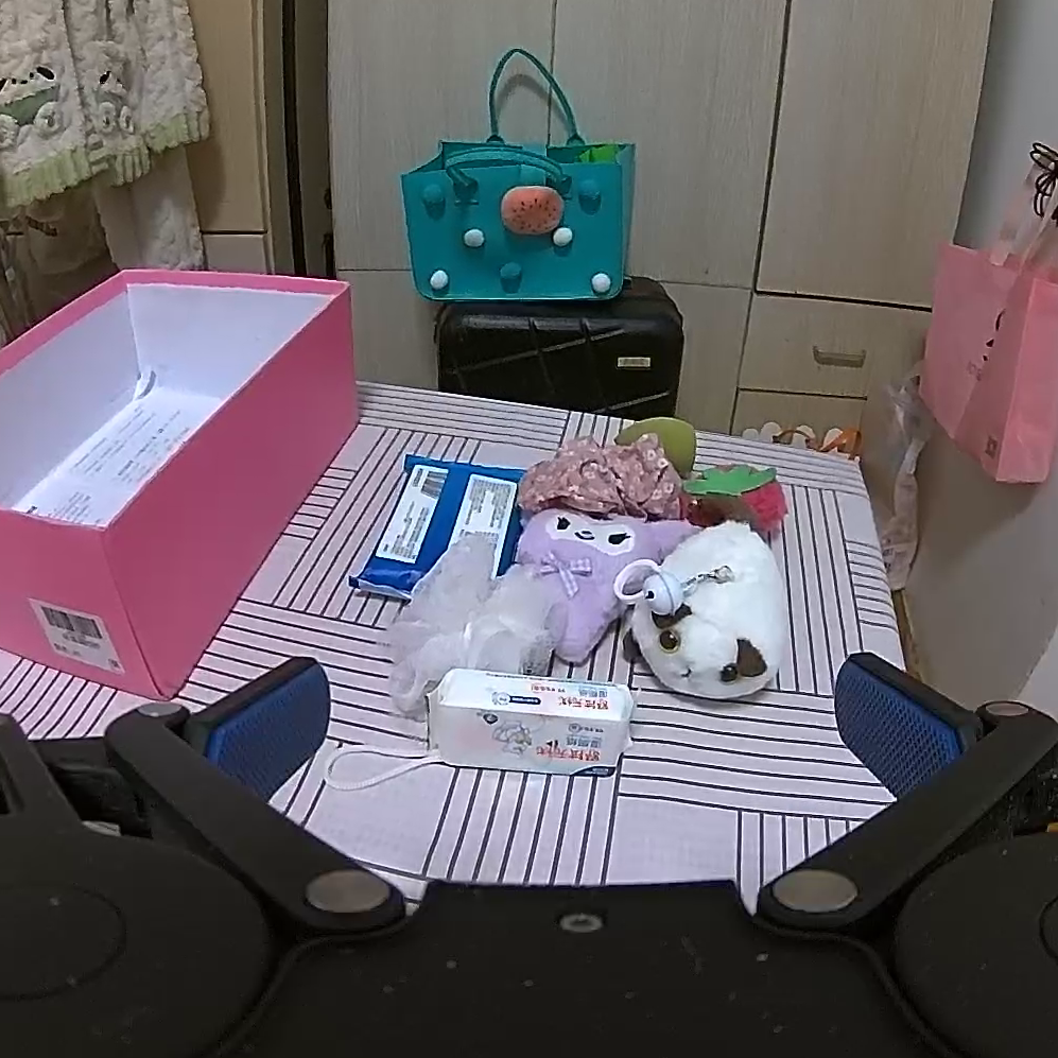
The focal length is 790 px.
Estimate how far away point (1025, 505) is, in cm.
94.5
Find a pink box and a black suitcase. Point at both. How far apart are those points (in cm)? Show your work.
Pink box: pixel (122, 465), depth ≈ 49.9 cm
Black suitcase: pixel (582, 356), depth ≈ 110.3 cm
Difference in the image plane ≈ 37.1 cm
Depth difference = 110.3 − 49.9 = 60.4 cm
Total distance = √(difference in the image plane² + depth difference²) = √(37.1² + 60.4²) = 70.9 cm
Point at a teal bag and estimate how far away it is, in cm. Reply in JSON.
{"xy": [505, 221], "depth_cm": 99.5}
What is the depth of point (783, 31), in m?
1.031
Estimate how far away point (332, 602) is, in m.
0.417
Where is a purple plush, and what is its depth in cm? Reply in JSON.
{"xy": [576, 547], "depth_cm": 41.8}
